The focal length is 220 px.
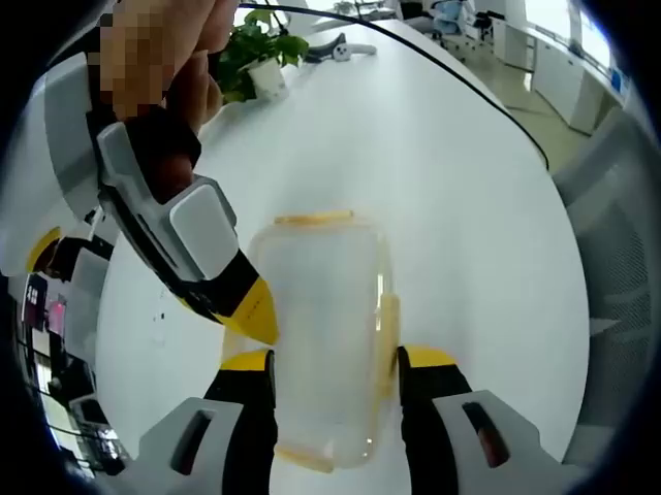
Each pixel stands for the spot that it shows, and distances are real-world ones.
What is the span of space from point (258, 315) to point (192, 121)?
97 mm

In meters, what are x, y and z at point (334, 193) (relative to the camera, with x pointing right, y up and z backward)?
(-0.002, 0.066, -0.257)

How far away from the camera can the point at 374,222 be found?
0.225 meters

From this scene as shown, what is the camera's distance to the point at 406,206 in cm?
22.1

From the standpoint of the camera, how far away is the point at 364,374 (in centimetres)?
16.6

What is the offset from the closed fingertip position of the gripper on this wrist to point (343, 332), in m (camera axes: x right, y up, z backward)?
(0.009, -0.025, -0.063)

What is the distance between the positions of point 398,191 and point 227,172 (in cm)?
31.0

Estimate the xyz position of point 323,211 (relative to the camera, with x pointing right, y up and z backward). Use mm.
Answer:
(-14, 42, -249)

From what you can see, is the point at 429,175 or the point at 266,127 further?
the point at 266,127

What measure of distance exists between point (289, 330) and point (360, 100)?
391mm

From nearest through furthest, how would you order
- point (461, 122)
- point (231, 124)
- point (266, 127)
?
point (461, 122), point (266, 127), point (231, 124)

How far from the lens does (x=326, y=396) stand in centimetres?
16.5

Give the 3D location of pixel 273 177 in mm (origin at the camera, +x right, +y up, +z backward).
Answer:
(-93, 105, -304)

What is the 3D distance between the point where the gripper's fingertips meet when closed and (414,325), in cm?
8.6

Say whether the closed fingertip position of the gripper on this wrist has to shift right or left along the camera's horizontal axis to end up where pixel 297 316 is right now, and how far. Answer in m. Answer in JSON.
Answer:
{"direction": "left", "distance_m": 0.035}

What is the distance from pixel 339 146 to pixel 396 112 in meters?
0.118

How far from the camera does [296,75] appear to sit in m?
0.509

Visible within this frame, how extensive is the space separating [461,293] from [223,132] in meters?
0.611

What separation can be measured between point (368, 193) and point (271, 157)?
0.628ft

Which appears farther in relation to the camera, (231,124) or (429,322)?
(231,124)

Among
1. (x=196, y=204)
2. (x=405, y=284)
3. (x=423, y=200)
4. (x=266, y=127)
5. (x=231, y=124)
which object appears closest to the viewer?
(x=196, y=204)

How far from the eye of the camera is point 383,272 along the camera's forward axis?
20.0cm

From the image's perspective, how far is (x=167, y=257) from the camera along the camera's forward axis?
6.3 cm

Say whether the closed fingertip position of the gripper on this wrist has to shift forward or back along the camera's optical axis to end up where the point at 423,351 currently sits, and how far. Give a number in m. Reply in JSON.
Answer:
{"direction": "back", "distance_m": 0.032}

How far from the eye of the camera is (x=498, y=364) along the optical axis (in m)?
0.131

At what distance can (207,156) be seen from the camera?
434 mm
